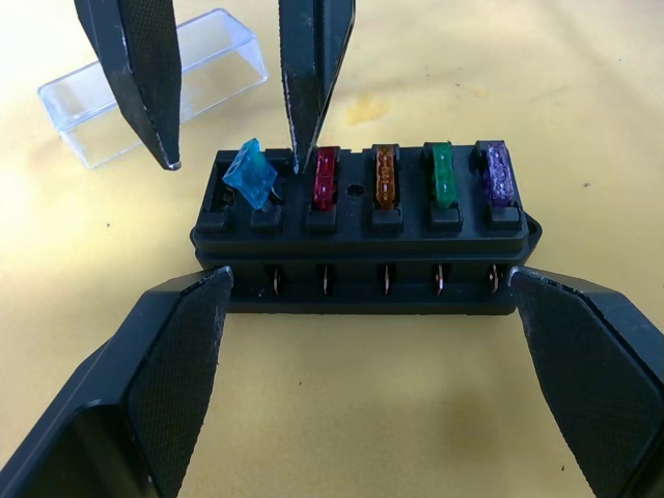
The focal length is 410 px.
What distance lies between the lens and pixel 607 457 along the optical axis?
0.066 m

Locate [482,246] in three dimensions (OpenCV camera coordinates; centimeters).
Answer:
(4.2, 0.0, 11.3)

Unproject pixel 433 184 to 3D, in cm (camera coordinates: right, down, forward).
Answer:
(2.9, -1.8, 11.9)

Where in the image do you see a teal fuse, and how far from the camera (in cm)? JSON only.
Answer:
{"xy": [250, 175], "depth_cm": 11.3}

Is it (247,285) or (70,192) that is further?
(70,192)

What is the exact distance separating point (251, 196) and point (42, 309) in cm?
9.1

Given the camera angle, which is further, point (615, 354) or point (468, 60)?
point (468, 60)

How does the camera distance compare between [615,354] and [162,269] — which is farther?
[162,269]

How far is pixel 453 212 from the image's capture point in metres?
0.113

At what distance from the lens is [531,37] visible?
20.6 centimetres

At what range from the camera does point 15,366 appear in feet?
0.428

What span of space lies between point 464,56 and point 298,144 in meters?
0.135

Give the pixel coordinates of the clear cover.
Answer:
(213, 51)

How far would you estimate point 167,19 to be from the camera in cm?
10.9

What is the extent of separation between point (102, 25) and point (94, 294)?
3.52 inches

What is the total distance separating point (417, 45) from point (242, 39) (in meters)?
0.090

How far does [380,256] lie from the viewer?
0.117 meters

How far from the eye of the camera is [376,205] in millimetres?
118

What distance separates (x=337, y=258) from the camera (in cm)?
11.8
